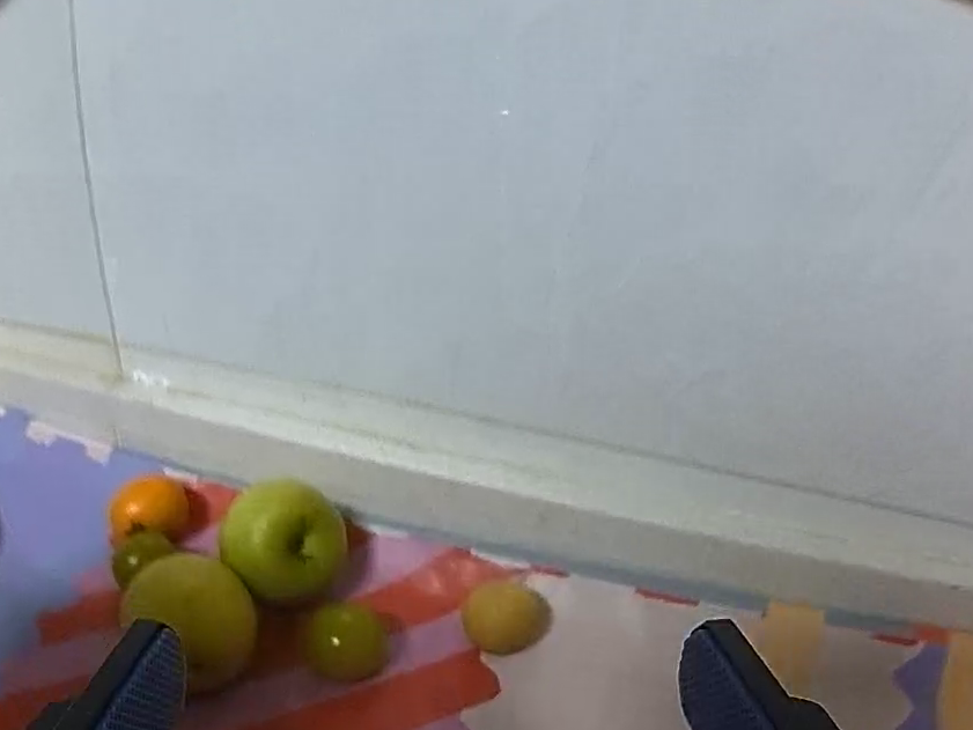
the small green fruit near (x=341, y=643) width (inches) = 1.2
width across the small yellow fruit near (x=502, y=618) (inches) = 1.1
